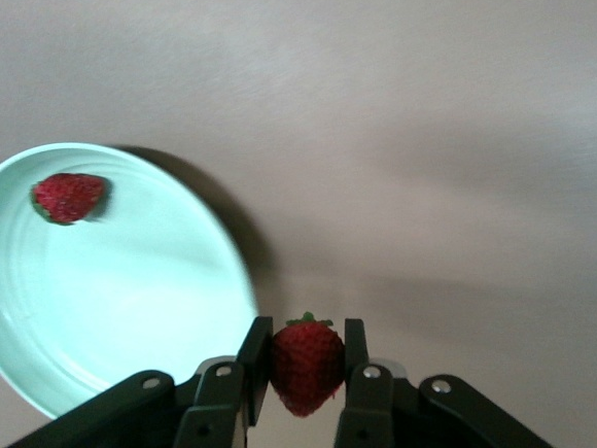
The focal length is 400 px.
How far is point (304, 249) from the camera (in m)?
0.235
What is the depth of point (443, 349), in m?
0.237
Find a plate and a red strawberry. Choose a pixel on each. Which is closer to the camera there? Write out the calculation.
Plate: pixel (140, 287), depth ~ 25.5 cm
Red strawberry: pixel (307, 375), depth ~ 14.1 cm
Depths: 14.1 < 25.5
Closer: red strawberry
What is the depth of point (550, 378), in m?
0.230
